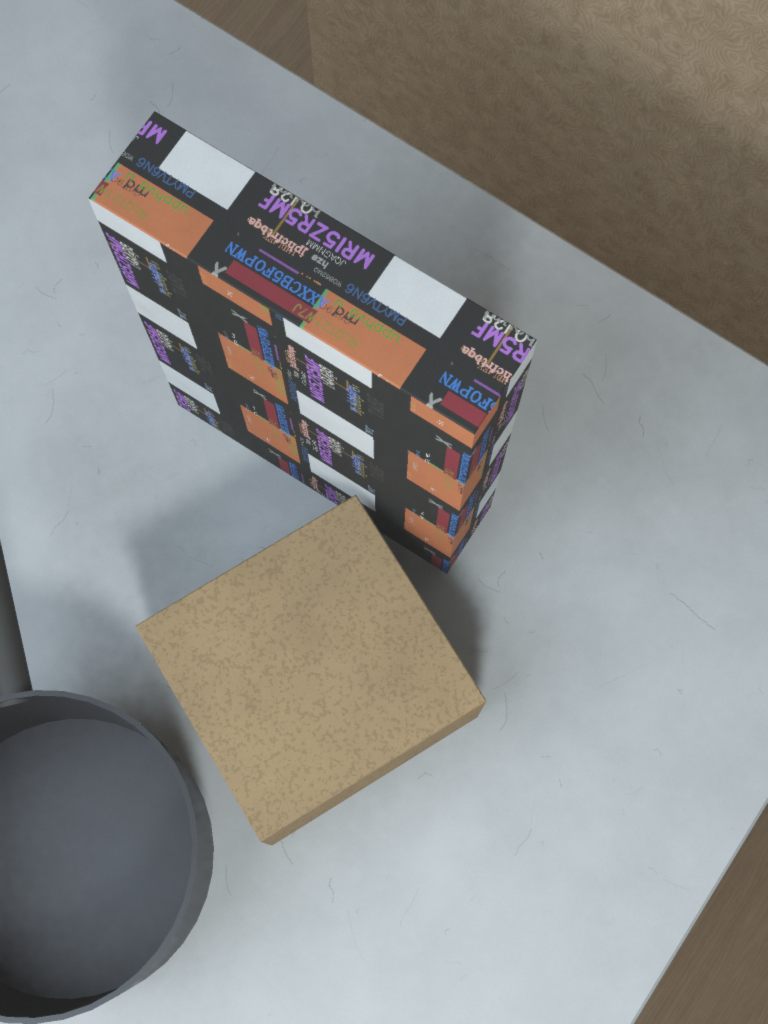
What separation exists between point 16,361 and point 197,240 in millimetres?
331

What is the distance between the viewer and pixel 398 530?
2.845 ft

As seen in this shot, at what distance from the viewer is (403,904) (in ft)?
2.782

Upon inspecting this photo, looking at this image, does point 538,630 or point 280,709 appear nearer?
point 280,709

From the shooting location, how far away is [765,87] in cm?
118.8

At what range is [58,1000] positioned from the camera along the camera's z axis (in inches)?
32.34

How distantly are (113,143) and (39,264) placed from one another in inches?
3.81

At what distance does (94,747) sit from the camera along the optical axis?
0.866 meters

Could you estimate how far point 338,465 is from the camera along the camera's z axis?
81.1 cm

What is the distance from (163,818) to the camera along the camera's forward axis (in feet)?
2.809

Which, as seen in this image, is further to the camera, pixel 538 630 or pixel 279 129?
pixel 279 129

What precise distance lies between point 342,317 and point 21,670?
29.3cm

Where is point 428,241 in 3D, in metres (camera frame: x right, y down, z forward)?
(0.029, -0.176, 0.950)

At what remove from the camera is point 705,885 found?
85.0 cm

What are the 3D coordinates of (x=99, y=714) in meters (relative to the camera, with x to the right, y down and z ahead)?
(-0.162, 0.116, 0.835)

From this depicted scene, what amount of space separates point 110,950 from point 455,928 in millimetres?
199
